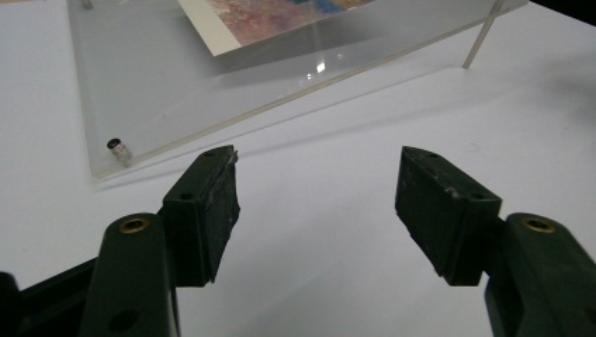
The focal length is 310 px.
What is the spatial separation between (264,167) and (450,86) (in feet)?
0.635

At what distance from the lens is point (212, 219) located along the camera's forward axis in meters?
0.080

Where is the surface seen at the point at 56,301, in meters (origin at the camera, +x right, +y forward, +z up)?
(-0.049, 0.062, -0.027)

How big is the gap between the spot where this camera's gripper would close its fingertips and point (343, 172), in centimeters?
8.3

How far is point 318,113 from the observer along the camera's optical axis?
22.9 cm

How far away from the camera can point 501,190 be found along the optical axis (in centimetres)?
19.6

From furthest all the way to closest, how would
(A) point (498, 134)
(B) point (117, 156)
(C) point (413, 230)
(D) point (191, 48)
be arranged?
(D) point (191, 48), (A) point (498, 134), (B) point (117, 156), (C) point (413, 230)

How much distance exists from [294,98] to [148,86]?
11.1 cm

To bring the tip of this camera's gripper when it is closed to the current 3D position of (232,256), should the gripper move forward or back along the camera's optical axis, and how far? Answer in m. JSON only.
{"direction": "forward", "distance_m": 0.038}

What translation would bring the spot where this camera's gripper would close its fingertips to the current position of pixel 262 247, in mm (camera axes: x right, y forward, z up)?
(-28, 42, -38)

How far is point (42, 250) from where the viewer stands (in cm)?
14.1

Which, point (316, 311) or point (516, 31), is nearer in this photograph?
point (316, 311)

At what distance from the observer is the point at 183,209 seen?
0.072 m

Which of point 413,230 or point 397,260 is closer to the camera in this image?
point 413,230

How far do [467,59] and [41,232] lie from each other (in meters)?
0.353

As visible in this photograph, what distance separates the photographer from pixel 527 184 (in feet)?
0.662

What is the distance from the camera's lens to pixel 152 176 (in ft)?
0.577

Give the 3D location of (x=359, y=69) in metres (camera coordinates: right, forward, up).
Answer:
(0.055, 0.275, 0.090)

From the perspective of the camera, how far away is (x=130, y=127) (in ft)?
0.658

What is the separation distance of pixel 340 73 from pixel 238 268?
0.629 feet

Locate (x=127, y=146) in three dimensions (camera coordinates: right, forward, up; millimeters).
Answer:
(-106, 189, 14)

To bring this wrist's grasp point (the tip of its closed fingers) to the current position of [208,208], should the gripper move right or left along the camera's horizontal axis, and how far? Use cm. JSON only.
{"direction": "left", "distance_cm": 3.2}

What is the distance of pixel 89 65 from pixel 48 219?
0.146 m

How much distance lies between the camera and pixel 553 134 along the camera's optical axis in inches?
9.52

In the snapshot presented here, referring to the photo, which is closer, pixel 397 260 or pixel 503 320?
pixel 503 320

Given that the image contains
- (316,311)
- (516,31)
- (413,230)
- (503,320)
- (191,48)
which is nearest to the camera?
(503,320)

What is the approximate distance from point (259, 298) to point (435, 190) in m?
0.093
